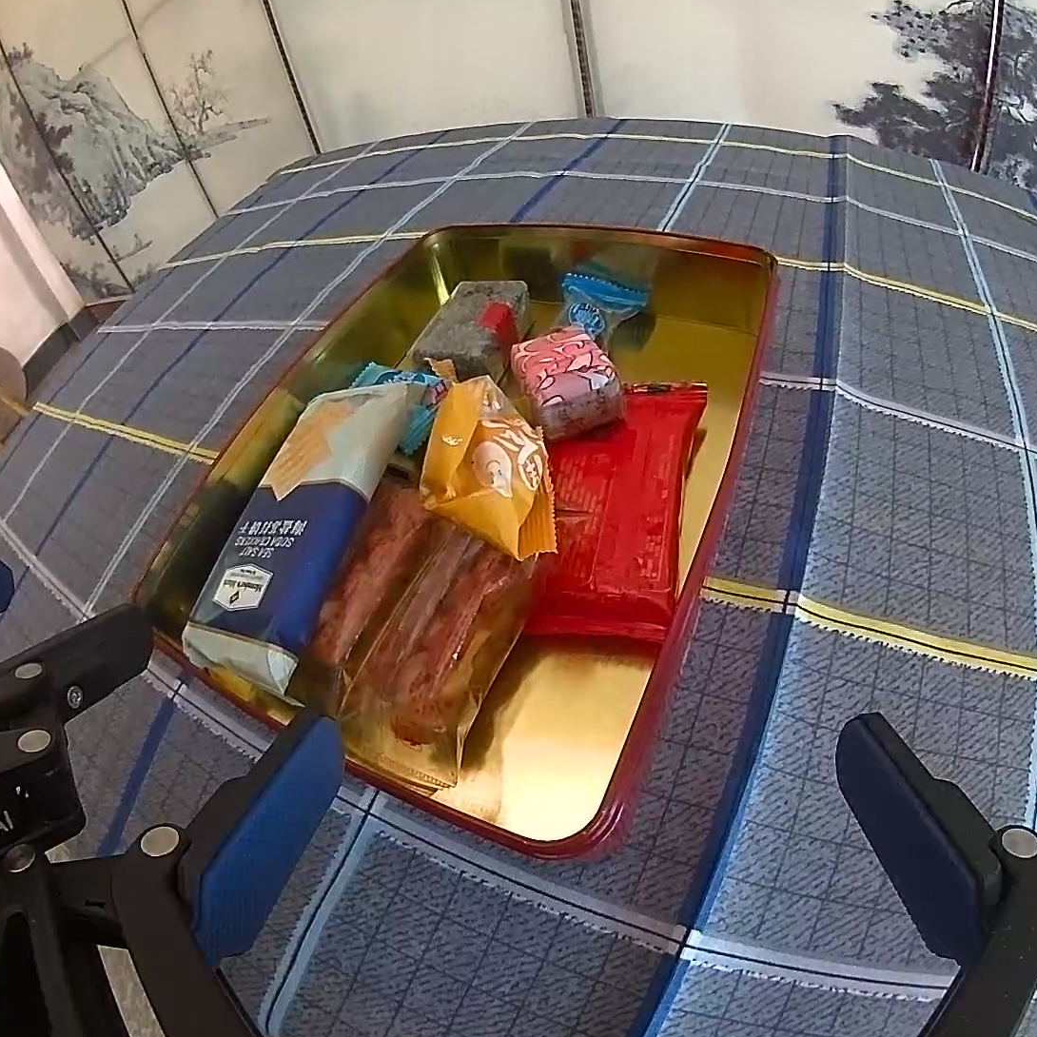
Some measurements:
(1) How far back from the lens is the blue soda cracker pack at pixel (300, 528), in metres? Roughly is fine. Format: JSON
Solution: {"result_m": 0.18}
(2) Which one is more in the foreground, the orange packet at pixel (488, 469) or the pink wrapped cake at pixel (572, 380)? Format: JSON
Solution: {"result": "orange packet"}
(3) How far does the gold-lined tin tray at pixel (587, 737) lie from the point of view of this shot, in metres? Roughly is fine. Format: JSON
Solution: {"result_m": 0.17}
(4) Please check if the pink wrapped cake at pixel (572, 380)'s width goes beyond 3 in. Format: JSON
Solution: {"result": false}
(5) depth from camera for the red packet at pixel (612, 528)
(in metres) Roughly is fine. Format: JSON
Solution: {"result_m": 0.19}
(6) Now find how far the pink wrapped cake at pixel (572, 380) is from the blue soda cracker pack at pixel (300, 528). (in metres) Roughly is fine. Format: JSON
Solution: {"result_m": 0.11}
